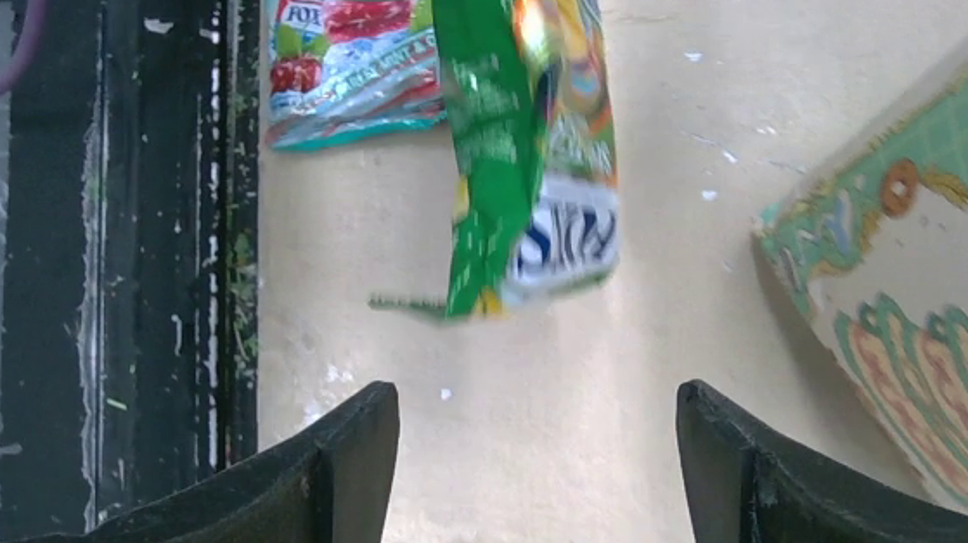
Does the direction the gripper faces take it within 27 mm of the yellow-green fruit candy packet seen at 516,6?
No.
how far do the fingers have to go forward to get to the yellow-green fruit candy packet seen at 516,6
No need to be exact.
The approach-axis offset between the TCP and the yellow-green fruit candy packet seen at 516,6 is 0.07 m.
